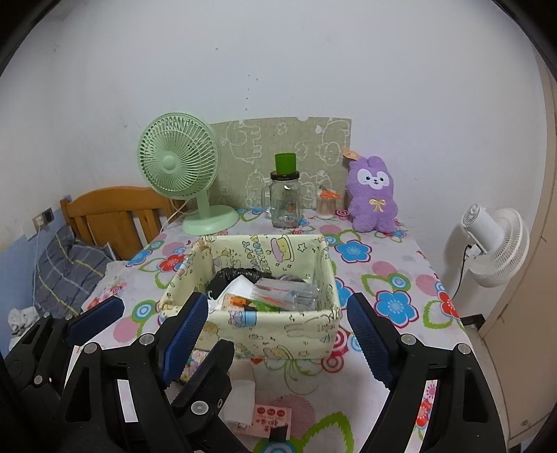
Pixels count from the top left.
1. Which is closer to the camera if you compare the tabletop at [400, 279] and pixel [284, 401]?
Pixel [284, 401].
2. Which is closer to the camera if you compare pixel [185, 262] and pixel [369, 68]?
Pixel [185, 262].
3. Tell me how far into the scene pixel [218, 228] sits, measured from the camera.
56.1 centimetres.
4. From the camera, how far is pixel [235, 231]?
55.9 centimetres.
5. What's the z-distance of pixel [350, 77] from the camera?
44.9 centimetres.
